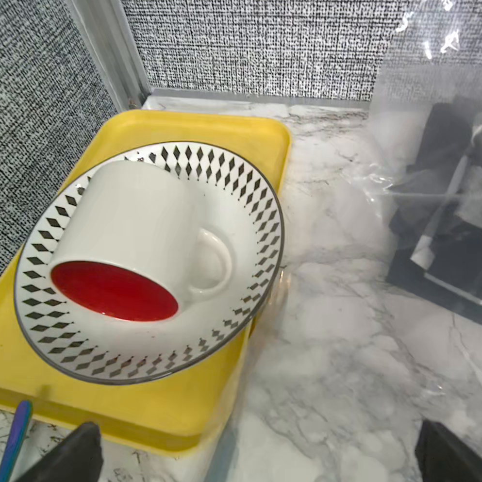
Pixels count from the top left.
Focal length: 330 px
Q: What advance is still needed to bring the fingertips level with the yellow tray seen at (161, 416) in cm? No need to be exact.
A: 8
Q: What advance is still needed to bring the fingertips level with the patterned plate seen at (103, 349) in cm? No need to be exact.
A: 11
Q: What advance is still needed to bring the fingertips level with the white cup in cm? No need to be exact.
A: 11
Q: Can you confirm the white cup lies to the right of the end effector?
A: No.
Q: Do we move right or left to line up with the yellow tray?
A: left
Q: By how much, and which way, is the patterned plate off to the side of the gripper in cm? No need to be exact. Use signs: + is right.
A: -10
